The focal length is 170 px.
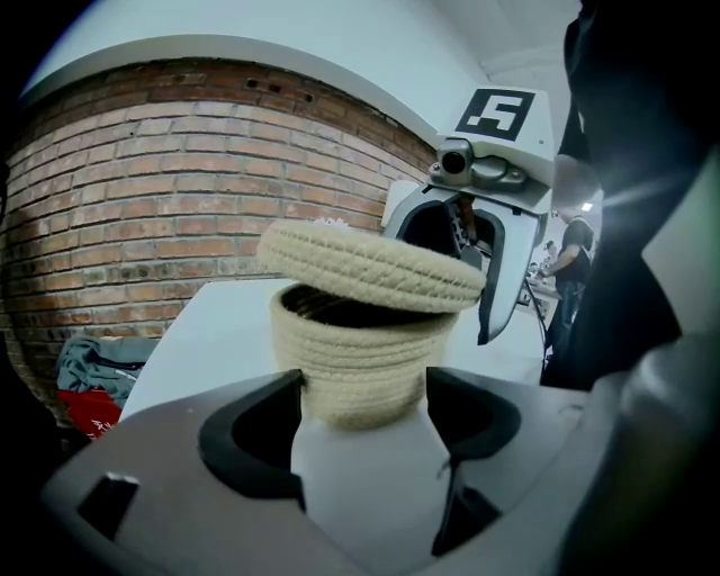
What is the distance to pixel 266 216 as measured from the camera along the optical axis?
0.45m

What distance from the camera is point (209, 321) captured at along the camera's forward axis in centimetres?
22.4

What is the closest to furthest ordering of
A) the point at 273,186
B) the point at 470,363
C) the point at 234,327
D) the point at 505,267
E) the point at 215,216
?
the point at 505,267
the point at 470,363
the point at 234,327
the point at 215,216
the point at 273,186

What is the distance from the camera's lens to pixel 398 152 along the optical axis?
64.1 cm

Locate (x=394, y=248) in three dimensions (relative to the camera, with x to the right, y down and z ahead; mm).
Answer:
(14, -17, 70)

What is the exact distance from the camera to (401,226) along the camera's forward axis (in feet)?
0.49

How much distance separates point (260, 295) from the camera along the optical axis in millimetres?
366

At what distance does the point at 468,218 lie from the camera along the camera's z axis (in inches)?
5.80

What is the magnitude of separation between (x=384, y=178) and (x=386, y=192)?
2.46 inches

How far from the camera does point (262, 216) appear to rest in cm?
44.0

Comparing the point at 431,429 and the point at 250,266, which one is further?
the point at 250,266

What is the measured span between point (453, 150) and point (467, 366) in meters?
0.25

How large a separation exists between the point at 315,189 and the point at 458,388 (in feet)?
2.00

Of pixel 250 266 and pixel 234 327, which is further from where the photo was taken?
pixel 250 266

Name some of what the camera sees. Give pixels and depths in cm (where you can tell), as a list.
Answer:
- tilted lid (371, 268): 7.0 cm
- box (354, 360)

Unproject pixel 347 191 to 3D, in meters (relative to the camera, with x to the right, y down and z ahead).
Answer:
(-0.055, -0.348, 0.570)

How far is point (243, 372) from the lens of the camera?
15.0cm

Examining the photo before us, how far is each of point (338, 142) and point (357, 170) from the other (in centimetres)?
12.4
